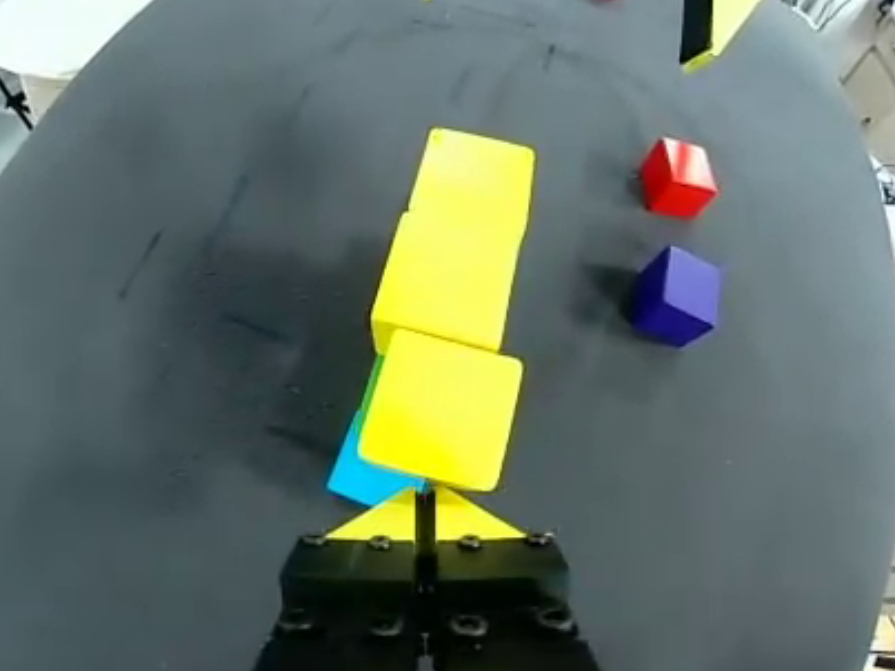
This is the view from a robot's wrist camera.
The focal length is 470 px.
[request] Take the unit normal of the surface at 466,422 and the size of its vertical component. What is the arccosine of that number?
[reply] 0 degrees
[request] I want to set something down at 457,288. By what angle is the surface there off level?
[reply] 1 degree
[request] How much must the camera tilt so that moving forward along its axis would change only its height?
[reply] 19 degrees
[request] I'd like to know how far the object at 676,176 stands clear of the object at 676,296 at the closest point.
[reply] 1.6 inches
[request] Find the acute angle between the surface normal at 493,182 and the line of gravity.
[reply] 1 degree
